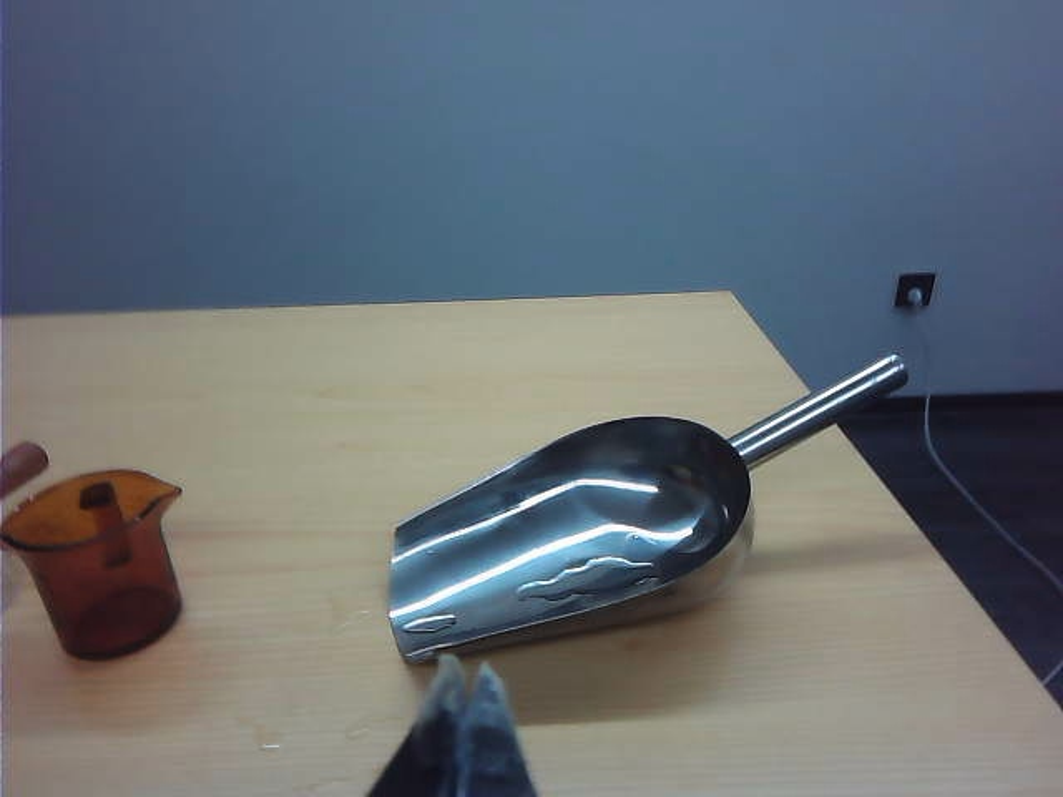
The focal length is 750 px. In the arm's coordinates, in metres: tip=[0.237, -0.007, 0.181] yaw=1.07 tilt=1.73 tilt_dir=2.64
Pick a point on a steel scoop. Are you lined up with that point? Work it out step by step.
Steel scoop: at (582, 528)
Going straight down, the gripper lands: below the image
Offset right in the image ≈ 0.019 m
Offset up in the image ≈ 0.232 m
Image right, in the arm's axes = (cos(yaw), sin(yaw)) = (cos(1.07), sin(1.07)) = (0.480, 0.877)
Image up, in the arm's axes = (-sin(yaw), cos(yaw)) = (-0.877, 0.480)
Move = offset right * image right + offset up * image up = 0.019 * (0.480, 0.877) + 0.232 * (-0.877, 0.480) = (-0.194, 0.128) m
New position = tip + move = (0.237, -0.007) + (-0.194, 0.128) = (0.043, 0.121) m
Distance to move = sqrt((-0.194)^2 + 0.128^2) = 0.232 m
Lined up (within 0.02 m)? 0.232 >= 0.02, so no
